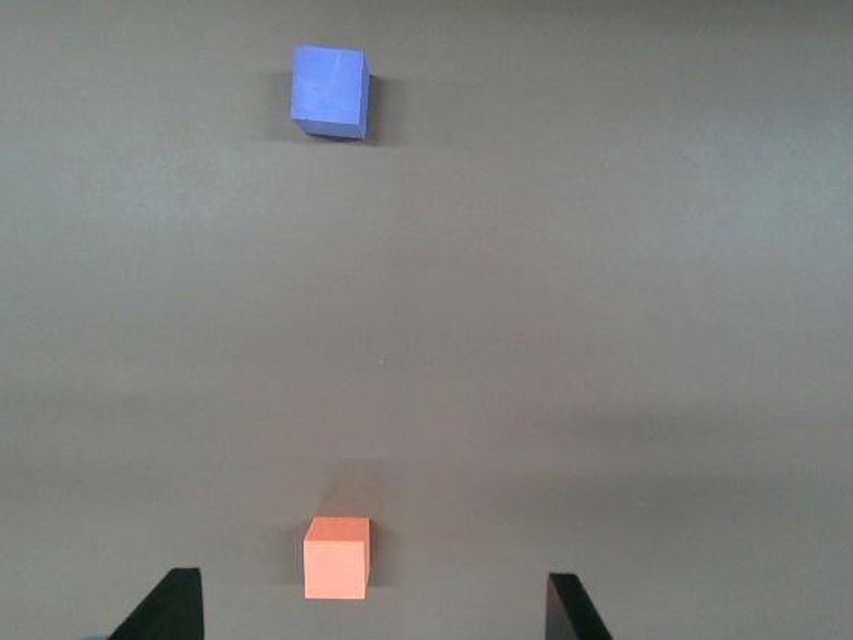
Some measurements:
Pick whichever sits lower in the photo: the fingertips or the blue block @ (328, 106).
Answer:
In the photo, the fingertips appear lower than the blue block @ (328, 106).
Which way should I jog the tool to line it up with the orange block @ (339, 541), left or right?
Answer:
For the orange block @ (339, 541), it's left.
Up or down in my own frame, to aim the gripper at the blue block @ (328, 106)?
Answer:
You'd move up.
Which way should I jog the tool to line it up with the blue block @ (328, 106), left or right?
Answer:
For the blue block @ (328, 106), it's left.
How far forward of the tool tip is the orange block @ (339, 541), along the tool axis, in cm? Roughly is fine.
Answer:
That'd be 41 cm.
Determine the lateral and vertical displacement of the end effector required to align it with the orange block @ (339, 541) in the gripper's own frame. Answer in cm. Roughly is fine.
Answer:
Shift 6 cm left and 16 cm down.
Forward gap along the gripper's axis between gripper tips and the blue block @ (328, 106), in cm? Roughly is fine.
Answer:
The blue block @ (328, 106): 37 cm.
